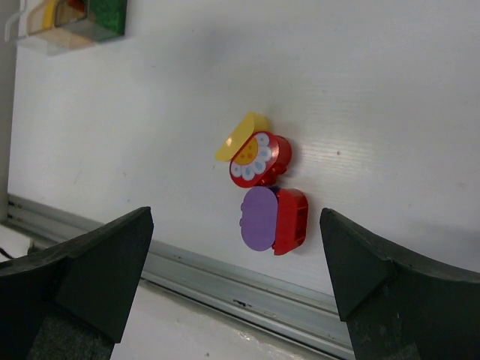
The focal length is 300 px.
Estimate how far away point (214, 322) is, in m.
0.345
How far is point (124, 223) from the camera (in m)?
0.118
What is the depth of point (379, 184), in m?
0.260
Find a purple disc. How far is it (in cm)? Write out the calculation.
Pixel: (260, 204)
Opposite edges: (255, 250), (261, 187)
Size in pixels = √((261 − 255)² + (250 − 187)²) = 63 px
Real size ≈ 6.1 cm
Depth = focal length × real size / size in pixels = 300 × 6.1 / 63 = 29.0 cm
